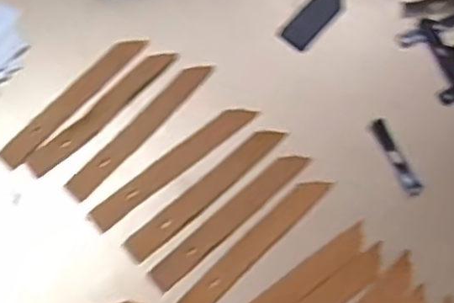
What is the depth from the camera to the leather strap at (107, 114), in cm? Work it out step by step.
Opposite edges: (31, 171), (172, 53)
Physical span across the line of sight ≈ 12.4 cm
Apparent span = √((172 − 31)² + (171 − 53)²) = 184 px
Focal length ≈ 650 px
Distance = focal length × physical span / apparent span = 650 × 12.4 / 184 = 43.8 cm
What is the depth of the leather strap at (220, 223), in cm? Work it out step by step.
Opposite edges: (156, 284), (299, 156)
Physical span across the line of sight ≈ 12.2 cm
Apparent span = √((299 − 156)² + (284 − 156)²) = 192 px
Distance = focal length × physical span / apparent span = 650 × 12.2 / 192 = 41.3 cm
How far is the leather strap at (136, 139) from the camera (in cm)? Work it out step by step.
Opposite edges: (72, 194), (205, 66)
Physical span across the line of sight ≈ 12.4 cm
Apparent span = √((205 − 72)² + (194 − 66)²) = 185 px
Distance = focal length × physical span / apparent span = 650 × 12.4 / 185 = 43.6 cm
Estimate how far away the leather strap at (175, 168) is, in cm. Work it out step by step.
Opposite edges: (94, 224), (244, 109)
Physical span across the line of sight ≈ 12.4 cm
Apparent span = √((244 − 94)² + (224 − 109)²) = 189 px
Distance = focal length × physical span / apparent span = 650 × 12.4 / 189 = 42.6 cm
